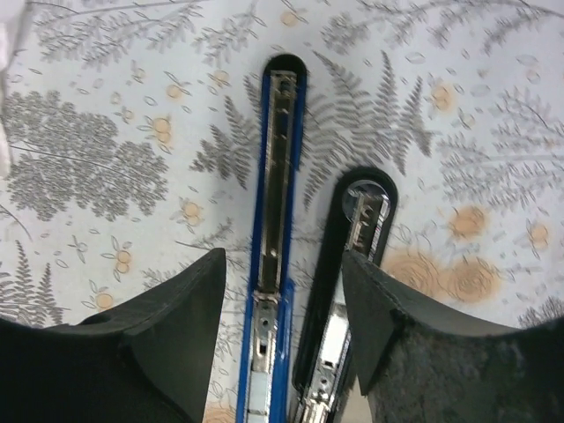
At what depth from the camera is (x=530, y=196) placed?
216 mm

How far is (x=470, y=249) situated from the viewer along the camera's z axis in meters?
0.222

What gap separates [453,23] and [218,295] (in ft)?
0.693

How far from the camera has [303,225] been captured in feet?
0.755

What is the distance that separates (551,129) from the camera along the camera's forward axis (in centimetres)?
21.1

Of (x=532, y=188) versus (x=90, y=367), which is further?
(x=532, y=188)

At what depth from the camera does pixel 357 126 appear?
0.221 meters

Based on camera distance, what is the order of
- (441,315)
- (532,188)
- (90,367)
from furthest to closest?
(532,188) → (441,315) → (90,367)

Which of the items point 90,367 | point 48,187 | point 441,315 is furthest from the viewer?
point 48,187

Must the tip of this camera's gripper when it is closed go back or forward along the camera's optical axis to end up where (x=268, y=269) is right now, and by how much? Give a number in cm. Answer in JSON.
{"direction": "forward", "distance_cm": 6.0}

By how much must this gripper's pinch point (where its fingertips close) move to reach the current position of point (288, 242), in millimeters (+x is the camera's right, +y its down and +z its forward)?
(3, -2, 60)

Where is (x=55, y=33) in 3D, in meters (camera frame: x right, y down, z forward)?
(-0.156, -0.123, 0.231)

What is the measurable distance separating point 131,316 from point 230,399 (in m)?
0.204

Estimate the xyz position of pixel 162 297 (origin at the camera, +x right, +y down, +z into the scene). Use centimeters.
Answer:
(-3.3, 2.2, 9.1)

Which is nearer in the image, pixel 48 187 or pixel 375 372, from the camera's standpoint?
pixel 375 372

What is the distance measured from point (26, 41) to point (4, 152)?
3.06 inches

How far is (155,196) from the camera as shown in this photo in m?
0.237

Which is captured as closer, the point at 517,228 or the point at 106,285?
the point at 517,228

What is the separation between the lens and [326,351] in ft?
0.680

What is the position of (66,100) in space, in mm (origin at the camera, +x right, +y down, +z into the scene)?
(-151, -80, 235)

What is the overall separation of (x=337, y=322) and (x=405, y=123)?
13.0cm

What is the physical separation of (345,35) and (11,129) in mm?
238

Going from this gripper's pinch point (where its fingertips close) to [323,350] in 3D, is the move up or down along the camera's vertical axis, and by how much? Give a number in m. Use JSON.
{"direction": "down", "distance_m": 0.063}

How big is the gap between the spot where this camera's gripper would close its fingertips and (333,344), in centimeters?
8.7

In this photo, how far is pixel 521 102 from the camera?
0.211 m

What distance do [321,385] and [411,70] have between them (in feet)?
0.668

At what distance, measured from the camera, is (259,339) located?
0.691 feet
